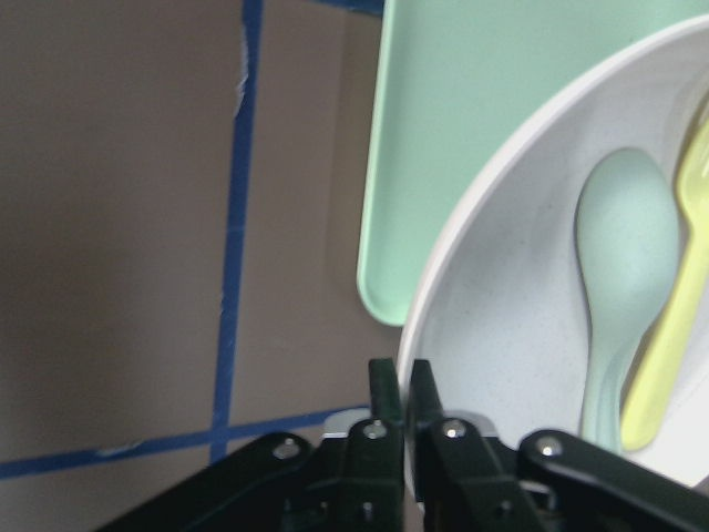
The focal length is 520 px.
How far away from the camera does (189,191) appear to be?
25.2 centimetres

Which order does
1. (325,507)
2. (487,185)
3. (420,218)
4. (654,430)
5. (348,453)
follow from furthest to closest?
(420,218) > (654,430) > (487,185) > (348,453) > (325,507)

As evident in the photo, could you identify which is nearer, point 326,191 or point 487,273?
point 487,273

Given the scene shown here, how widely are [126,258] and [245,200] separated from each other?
6.3 centimetres

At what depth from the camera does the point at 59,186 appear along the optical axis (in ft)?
0.75

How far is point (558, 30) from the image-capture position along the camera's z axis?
1.037 ft

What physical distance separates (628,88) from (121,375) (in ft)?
0.84

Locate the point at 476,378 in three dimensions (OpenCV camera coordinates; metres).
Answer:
(0.038, 0.039, 0.176)

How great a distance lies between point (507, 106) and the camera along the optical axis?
31.8cm

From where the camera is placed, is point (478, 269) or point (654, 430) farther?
point (654, 430)

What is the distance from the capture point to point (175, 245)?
10.12 inches

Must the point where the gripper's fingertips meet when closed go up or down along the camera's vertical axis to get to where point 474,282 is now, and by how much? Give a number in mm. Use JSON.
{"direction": "up", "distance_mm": 33}

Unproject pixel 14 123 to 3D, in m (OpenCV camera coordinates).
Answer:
(-0.144, -0.058, 0.213)

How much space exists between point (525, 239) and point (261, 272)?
0.16m

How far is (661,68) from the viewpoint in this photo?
0.494 ft

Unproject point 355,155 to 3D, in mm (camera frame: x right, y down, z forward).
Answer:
(-5, -60, 285)

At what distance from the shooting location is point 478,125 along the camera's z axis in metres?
0.31

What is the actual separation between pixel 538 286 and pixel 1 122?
221 mm

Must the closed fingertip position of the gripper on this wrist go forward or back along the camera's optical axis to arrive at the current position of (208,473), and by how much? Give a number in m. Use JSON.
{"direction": "back", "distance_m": 0.061}

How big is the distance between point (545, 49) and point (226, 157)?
0.20 metres

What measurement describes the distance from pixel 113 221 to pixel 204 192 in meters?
0.04

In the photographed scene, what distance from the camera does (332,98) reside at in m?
0.27

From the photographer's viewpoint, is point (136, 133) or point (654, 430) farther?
point (136, 133)

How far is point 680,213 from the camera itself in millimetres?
191

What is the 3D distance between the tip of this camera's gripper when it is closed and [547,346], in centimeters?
6.0

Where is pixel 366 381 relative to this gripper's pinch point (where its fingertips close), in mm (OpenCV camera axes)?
(-10, 39, 184)

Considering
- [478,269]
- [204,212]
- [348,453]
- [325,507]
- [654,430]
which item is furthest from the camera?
[204,212]
